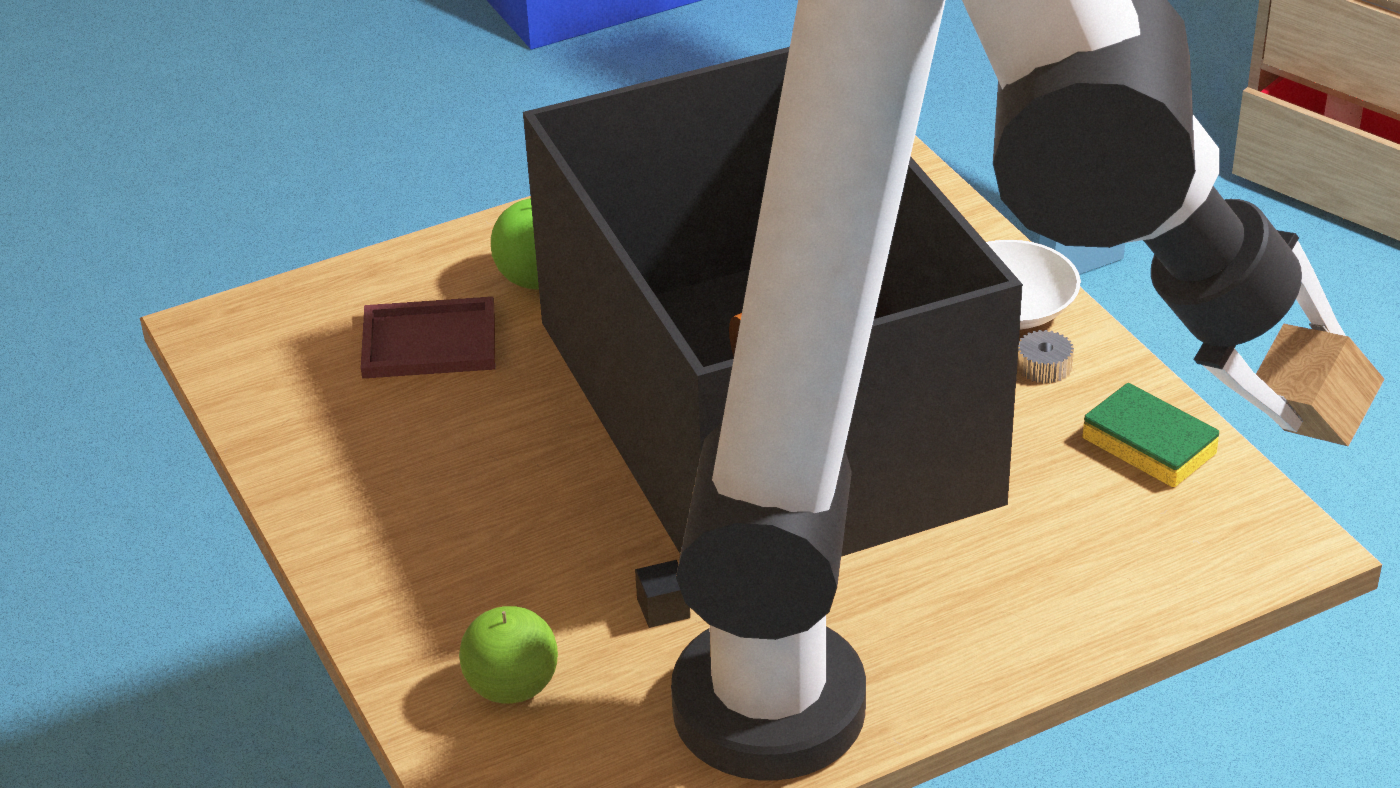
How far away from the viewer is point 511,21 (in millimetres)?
3981

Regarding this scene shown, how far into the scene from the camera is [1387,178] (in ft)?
11.121

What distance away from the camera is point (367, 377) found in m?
2.062

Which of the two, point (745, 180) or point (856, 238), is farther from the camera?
point (745, 180)

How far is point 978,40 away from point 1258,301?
258.9 centimetres

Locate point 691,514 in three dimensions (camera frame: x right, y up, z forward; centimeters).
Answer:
(-0.6, -8.1, 160.3)

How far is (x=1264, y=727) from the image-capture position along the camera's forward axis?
274.6 centimetres

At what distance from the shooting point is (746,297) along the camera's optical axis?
4.924 feet

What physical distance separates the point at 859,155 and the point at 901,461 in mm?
493

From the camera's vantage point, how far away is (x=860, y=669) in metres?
1.731

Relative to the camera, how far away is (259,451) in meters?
1.992

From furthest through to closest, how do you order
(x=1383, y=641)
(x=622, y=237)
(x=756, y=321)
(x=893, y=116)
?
(x=1383, y=641), (x=622, y=237), (x=756, y=321), (x=893, y=116)

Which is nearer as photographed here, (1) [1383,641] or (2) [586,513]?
(2) [586,513]

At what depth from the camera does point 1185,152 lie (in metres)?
1.271

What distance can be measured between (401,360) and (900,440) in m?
0.479

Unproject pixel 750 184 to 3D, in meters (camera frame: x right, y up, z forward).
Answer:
(0.044, 0.184, 2.105)

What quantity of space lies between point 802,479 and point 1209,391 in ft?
5.816
